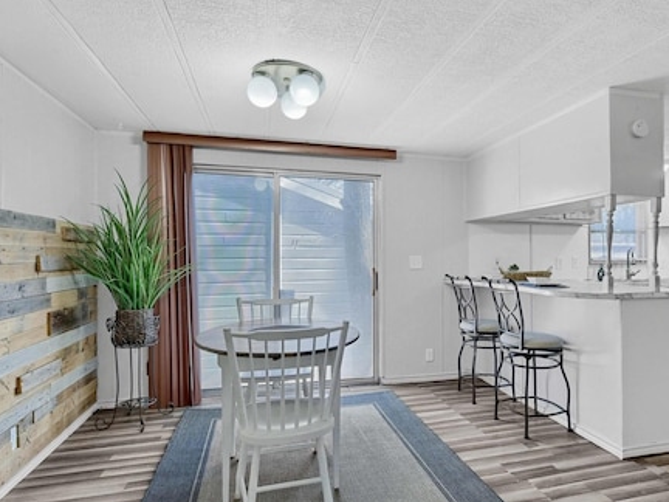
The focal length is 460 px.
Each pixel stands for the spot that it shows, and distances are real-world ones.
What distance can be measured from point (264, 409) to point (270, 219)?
7.84 feet

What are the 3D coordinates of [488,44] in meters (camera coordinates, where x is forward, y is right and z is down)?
(2.28, 0.78, -1.04)

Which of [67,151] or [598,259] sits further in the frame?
[598,259]

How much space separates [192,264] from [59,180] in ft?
3.73

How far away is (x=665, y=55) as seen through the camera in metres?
2.27

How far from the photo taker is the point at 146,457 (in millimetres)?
3028

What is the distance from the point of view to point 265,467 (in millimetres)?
2760

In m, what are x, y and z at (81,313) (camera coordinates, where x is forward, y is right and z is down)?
(3.65, -1.85, 0.47)

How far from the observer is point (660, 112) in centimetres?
280

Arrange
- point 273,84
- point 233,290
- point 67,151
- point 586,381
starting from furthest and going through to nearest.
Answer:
point 233,290
point 67,151
point 586,381
point 273,84

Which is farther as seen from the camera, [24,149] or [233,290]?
[233,290]

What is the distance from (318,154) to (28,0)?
251 cm

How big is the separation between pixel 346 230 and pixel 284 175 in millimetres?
781

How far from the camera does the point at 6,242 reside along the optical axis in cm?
272

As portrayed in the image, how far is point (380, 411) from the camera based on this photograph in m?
3.66

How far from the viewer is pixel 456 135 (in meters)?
3.95

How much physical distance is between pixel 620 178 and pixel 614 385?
128cm

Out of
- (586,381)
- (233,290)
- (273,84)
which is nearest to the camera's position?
(273,84)

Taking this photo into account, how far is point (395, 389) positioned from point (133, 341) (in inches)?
89.0

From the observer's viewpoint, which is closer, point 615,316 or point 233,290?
point 615,316

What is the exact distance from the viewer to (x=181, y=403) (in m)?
4.02

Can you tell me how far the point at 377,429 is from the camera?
3274mm

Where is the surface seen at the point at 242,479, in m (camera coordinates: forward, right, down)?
(2.29, -0.43, 1.11)
